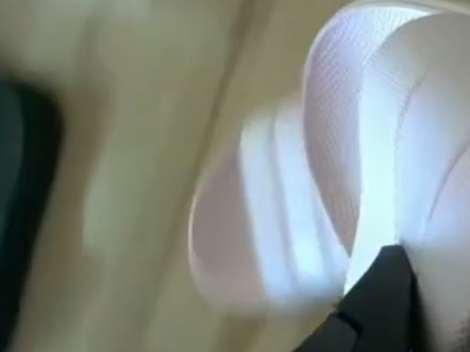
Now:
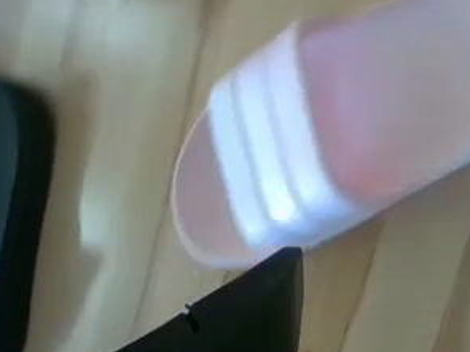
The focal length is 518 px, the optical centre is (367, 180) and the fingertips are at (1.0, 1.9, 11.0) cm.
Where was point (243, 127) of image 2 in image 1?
[278, 181]
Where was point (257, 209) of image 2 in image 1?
[282, 263]
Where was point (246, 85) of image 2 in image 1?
[284, 137]
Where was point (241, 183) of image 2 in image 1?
[268, 236]
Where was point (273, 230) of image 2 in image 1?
[296, 285]
